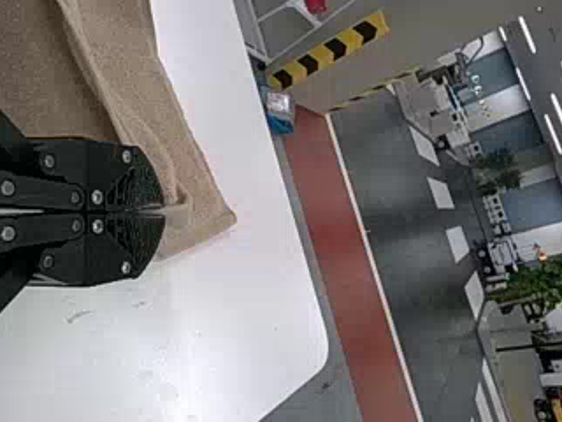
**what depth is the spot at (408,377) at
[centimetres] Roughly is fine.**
About 292 centimetres.

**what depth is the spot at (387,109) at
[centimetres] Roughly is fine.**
About 542 centimetres.

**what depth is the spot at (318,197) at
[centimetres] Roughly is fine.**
About 259 centimetres.

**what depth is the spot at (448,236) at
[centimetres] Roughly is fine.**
About 614 centimetres.

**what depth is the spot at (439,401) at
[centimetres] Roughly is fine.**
About 331 centimetres.

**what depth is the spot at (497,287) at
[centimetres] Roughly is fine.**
About 813 centimetres.

